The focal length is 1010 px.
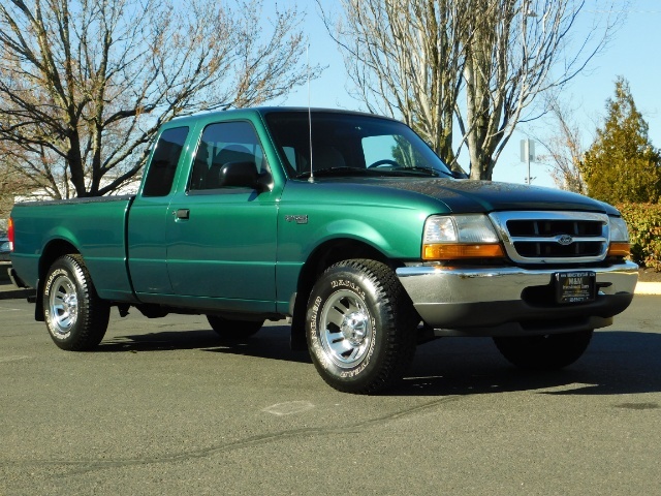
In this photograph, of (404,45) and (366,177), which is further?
(404,45)

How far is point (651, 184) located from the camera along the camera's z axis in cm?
2794

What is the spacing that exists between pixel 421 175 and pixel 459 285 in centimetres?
181

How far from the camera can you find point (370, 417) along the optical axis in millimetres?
5586

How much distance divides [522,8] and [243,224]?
13.7 meters

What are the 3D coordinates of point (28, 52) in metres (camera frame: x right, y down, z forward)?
(-6.05, -3.92, 20.31)

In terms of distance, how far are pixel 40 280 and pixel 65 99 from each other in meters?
12.1

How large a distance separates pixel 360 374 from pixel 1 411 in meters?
2.16

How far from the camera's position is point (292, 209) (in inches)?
266

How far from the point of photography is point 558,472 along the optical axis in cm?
434

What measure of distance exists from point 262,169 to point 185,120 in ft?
4.05

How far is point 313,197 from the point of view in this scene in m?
6.64

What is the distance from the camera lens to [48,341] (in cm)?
973

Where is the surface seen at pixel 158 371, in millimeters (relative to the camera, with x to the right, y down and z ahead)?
(-1287, 923, 7594)

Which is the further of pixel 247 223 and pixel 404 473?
pixel 247 223

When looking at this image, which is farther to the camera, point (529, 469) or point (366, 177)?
point (366, 177)

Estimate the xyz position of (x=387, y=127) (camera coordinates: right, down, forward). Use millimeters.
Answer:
(453, -951, 8023)

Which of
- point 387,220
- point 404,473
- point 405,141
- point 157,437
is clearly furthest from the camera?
point 405,141

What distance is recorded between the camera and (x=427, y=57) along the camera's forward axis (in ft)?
63.8

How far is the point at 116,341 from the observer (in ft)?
31.7

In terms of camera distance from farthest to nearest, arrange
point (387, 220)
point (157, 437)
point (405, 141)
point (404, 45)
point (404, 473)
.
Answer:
point (404, 45) → point (405, 141) → point (387, 220) → point (157, 437) → point (404, 473)

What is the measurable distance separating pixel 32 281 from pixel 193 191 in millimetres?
2540

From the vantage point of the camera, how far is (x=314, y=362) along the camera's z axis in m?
6.57
